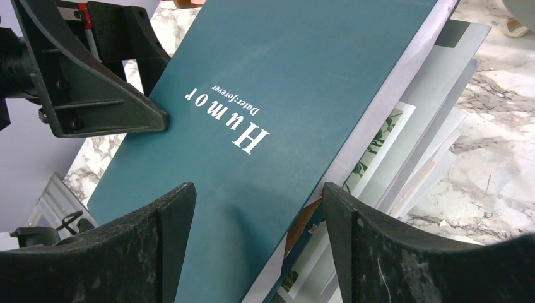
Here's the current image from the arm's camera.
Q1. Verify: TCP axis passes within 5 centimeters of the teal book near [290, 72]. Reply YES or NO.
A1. YES

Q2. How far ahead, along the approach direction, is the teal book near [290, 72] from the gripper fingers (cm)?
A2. About 6.3 centimeters along the axis.

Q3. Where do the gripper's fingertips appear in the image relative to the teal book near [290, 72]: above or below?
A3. In the image, the gripper's fingertips are below the teal book near [290, 72].

